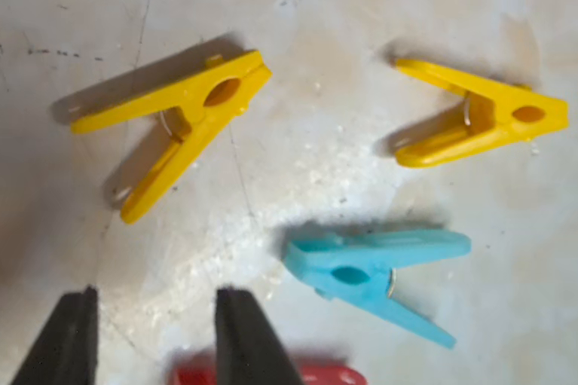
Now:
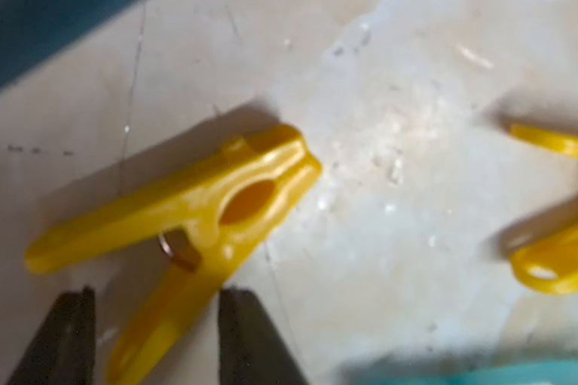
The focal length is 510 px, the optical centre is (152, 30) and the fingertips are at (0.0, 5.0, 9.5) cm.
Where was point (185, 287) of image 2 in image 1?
[176, 155]
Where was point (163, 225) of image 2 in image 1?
[164, 105]
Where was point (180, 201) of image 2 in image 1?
[176, 89]
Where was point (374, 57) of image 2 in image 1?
[306, 9]
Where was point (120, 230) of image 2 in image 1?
[133, 108]
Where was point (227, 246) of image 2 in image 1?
[206, 124]
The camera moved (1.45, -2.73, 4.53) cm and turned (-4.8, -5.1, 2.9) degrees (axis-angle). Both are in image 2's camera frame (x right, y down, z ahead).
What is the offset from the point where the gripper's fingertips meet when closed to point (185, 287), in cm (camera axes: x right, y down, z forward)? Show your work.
Match in image 1: (176, 155)
Lens distortion: small
Corrected for the turn = (176, 155) rotated by (4.8, 5.1, -2.9) degrees = (226, 109)
Shift in y = 109 − 287 = -178 px
Pixels from centre = 109 − 30 = 79 px
Depth = (focal length × move down − pixels from centre × move ahead) ÷ shift = (510 × (-2.73) − 79 × 4.53) ÷ (-178) = (-1392.3 − 357.87) ÷ (-178) = -1750.17 ÷ (-178) = 9.8 cm
Right of the camera ≈ 0.6 cm
Down from the camera ≈ 4.7 cm
Offset = (right, down, depth) − fingertips = (0.6, 4.7, 9.8) − (0.0, 5.0, 9.5) = (0.6, -0.3, 0.3) cm
Between the fingers? yes
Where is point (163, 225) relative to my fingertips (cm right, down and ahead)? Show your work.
Match in image 1: (164, 105)
Lens distortion: small
Corrected for the turn = (164, 105) rotated by (4.8, 5.1, -2.9) degrees = (212, 60)
Shift in y = 60 − 225 = -165 px
Pixels from centre = 60 − 30 = 30 px
Depth = (focal length × move down − pixels from centre × move ahead) ÷ shift = (510 × (-2.73) − 30 × 4.53) ÷ (-165) = (-1392.3 − 135.9) ÷ (-165) = -1528.2 ÷ (-165) = 9.3 cm
Right of the camera ≈ 0.2 cm
Down from the camera ≈ 3.3 cm
Offset = (right, down, depth) − fingertips = (0.2, 3.3, 9.3) − (0.0, 5.0, 9.5) = (0.2, -1.7, -0.2) cm
Between the fingers? maybe
